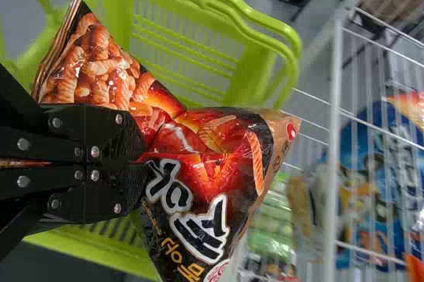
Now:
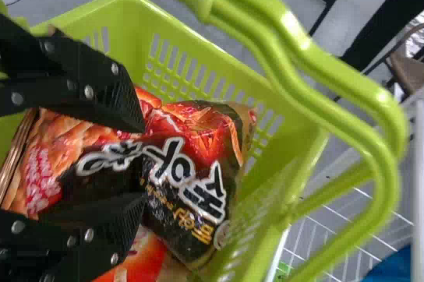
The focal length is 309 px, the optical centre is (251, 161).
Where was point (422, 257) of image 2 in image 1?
[334, 119]
